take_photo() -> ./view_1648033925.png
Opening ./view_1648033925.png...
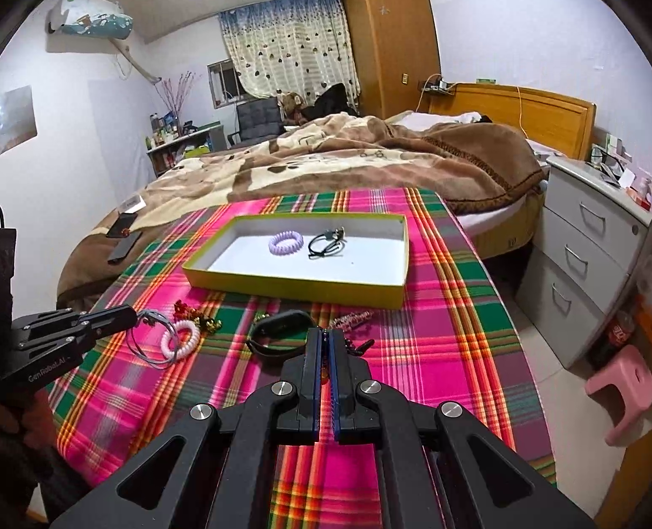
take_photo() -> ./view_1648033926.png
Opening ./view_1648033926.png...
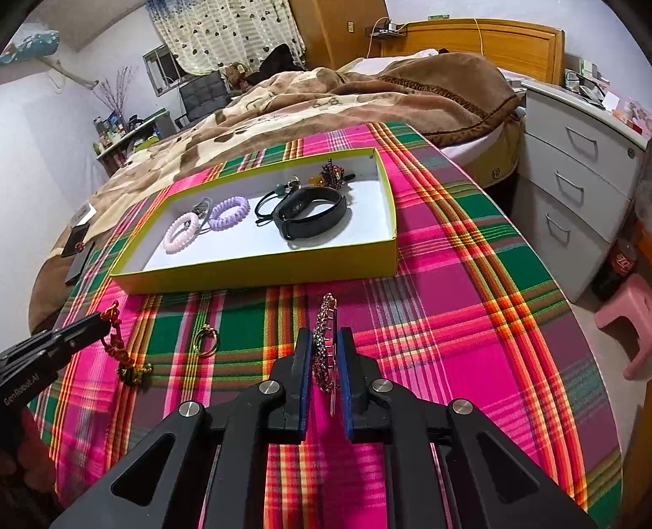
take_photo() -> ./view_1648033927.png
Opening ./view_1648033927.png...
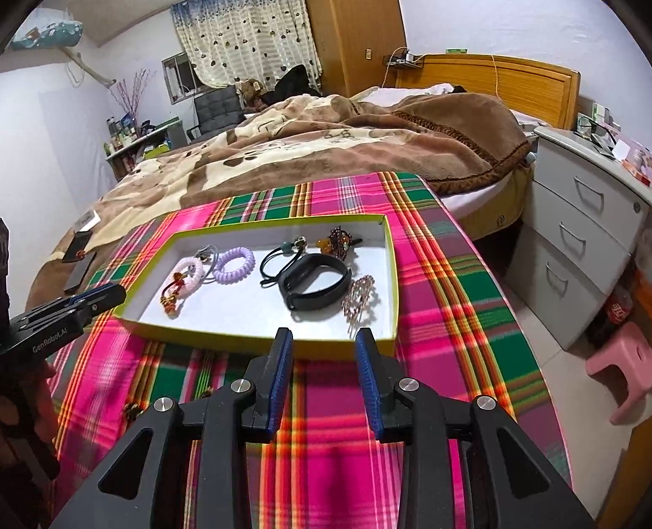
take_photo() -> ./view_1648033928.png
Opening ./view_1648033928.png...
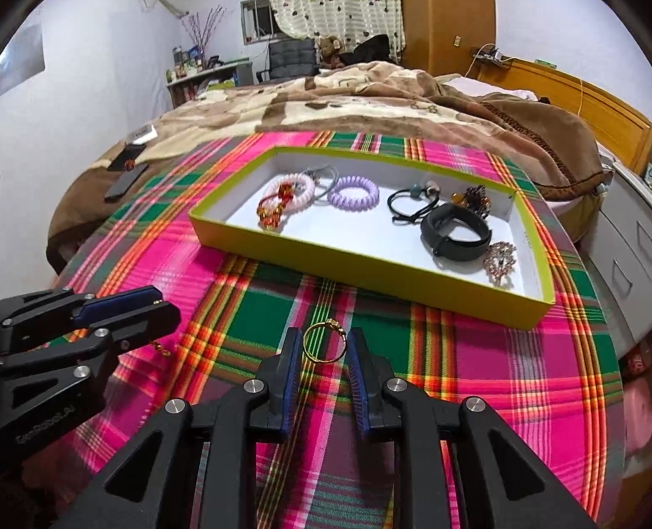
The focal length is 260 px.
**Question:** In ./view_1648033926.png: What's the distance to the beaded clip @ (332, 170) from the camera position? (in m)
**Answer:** 0.242 metres

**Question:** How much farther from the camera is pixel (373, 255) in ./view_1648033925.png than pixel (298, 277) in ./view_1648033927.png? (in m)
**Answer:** 0.096 metres

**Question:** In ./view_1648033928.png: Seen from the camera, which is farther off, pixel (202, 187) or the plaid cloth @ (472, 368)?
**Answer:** pixel (202, 187)

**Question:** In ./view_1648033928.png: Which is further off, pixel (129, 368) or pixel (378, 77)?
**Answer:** pixel (378, 77)

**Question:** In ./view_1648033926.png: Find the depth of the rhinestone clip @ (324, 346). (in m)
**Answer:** 0.111 metres

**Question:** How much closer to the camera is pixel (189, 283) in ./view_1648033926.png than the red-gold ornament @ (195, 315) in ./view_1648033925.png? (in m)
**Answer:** 0.072 metres

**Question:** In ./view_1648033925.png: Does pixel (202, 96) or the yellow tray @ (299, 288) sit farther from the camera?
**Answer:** pixel (202, 96)

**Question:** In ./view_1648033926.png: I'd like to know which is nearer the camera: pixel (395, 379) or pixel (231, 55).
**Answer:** pixel (395, 379)

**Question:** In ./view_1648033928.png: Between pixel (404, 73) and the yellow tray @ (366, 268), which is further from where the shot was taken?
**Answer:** pixel (404, 73)

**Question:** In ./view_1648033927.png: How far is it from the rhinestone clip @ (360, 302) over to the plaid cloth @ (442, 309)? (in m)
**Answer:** 0.071 metres

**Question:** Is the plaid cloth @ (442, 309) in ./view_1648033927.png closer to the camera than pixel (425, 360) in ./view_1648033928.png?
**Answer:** no

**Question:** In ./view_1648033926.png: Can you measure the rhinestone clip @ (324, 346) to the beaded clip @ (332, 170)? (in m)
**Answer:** 0.183 metres

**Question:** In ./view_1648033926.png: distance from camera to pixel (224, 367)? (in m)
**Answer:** 0.151 metres

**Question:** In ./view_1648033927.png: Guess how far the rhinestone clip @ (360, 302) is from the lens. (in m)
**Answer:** 0.214 metres

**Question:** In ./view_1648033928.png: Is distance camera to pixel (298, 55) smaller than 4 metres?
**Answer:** yes

